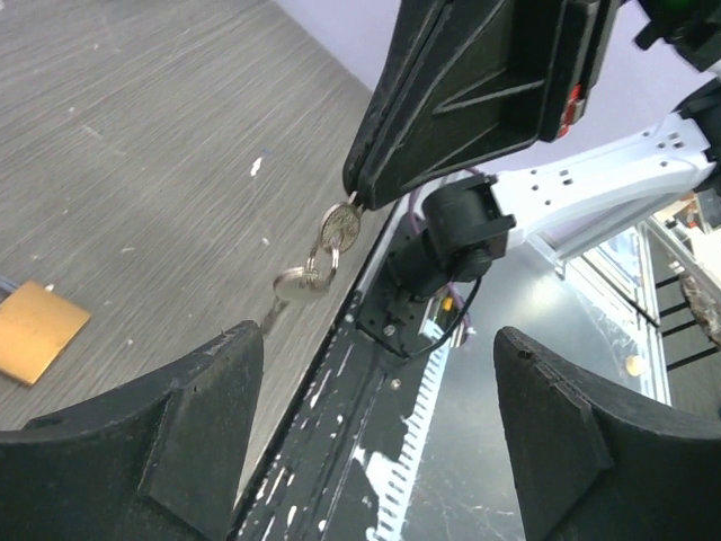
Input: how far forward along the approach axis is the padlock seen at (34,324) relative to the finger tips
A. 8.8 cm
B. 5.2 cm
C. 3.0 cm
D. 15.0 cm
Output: A
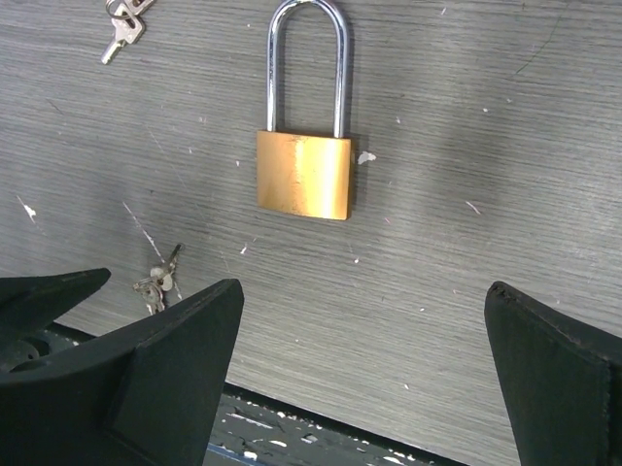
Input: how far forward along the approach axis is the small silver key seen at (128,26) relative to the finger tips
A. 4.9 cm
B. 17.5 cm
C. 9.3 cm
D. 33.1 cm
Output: B
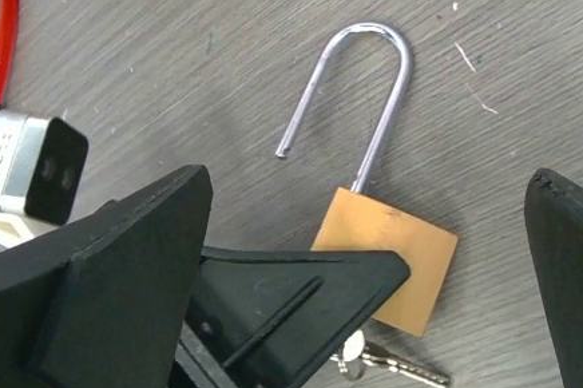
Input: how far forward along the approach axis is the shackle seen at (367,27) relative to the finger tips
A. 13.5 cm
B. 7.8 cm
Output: A
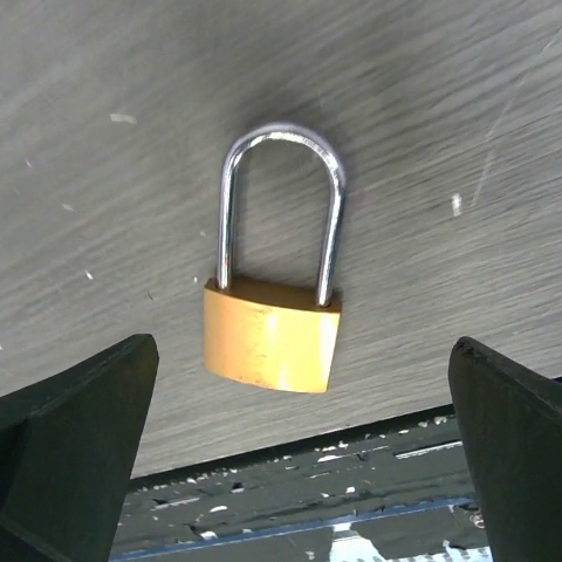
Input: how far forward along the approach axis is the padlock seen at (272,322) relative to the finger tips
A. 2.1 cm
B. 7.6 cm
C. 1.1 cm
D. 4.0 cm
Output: D
